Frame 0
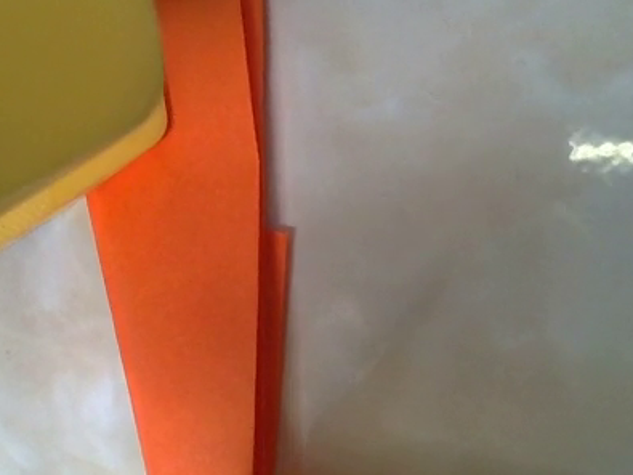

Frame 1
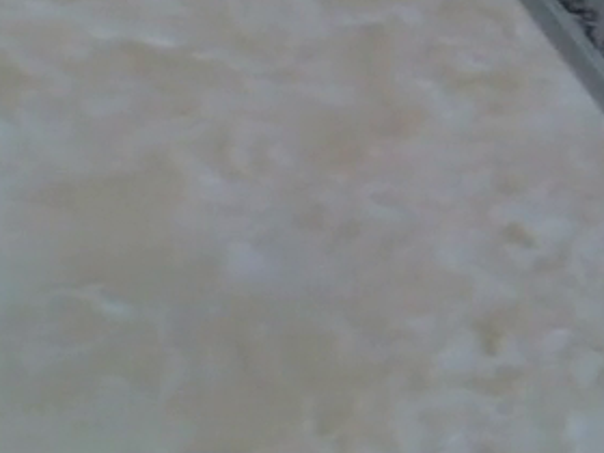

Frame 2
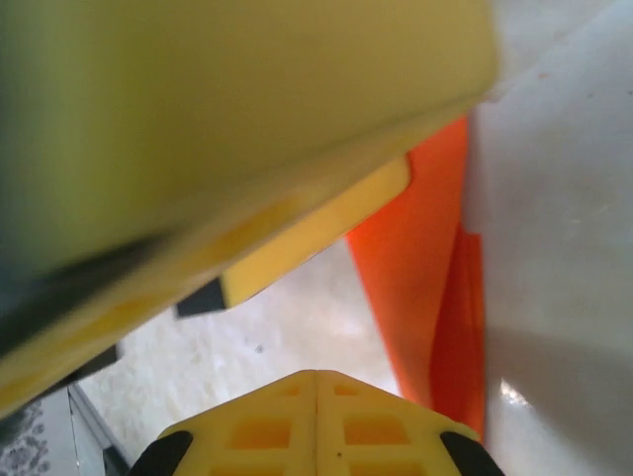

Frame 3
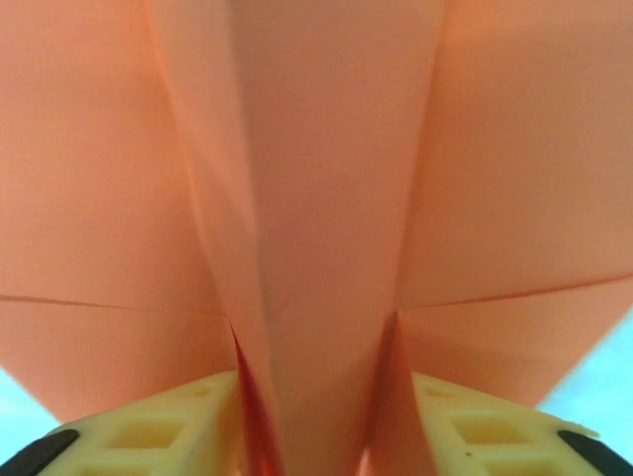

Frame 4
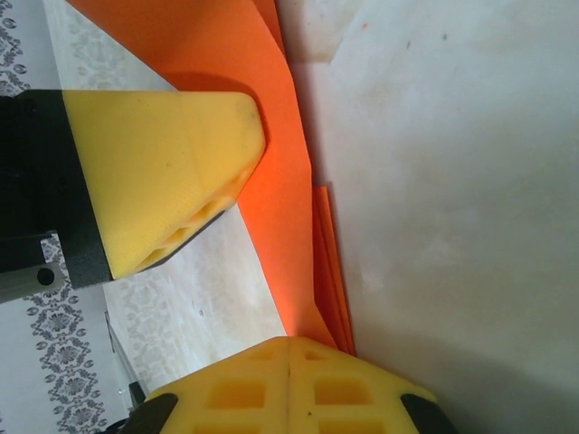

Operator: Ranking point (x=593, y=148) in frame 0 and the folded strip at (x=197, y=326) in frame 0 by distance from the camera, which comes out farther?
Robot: The folded strip at (x=197, y=326) in frame 0
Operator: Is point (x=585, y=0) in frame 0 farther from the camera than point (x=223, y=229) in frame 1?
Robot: No
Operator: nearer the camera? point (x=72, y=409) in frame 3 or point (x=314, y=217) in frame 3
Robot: Point (x=314, y=217) in frame 3
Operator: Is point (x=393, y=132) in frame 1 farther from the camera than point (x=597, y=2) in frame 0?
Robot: Yes
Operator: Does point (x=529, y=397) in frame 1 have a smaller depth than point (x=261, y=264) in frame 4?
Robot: No
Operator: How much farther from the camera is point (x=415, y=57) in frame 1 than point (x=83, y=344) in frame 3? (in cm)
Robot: 29.3 cm
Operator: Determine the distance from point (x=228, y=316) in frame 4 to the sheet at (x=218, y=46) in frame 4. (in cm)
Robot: 9.7 cm
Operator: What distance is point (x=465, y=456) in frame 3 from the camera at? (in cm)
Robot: 5.7 cm
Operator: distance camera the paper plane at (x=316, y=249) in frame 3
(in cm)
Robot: 7.1 cm
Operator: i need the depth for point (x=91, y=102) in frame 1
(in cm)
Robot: 32.5 cm
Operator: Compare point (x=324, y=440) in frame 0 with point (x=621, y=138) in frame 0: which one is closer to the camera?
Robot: Point (x=621, y=138) in frame 0
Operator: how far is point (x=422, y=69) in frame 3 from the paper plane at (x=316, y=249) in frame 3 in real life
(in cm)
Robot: 3.7 cm
